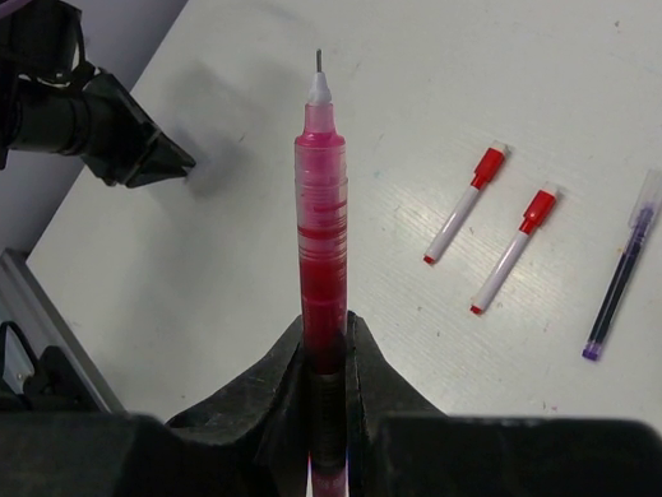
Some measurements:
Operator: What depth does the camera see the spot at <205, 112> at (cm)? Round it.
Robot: 59 cm
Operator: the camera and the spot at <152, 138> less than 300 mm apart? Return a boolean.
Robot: False
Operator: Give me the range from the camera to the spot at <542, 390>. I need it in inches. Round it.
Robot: 14 in
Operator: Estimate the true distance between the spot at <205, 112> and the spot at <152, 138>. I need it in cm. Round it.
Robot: 12 cm
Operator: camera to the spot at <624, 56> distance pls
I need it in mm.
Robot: 376 mm
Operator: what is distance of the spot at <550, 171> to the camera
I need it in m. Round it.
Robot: 0.38 m
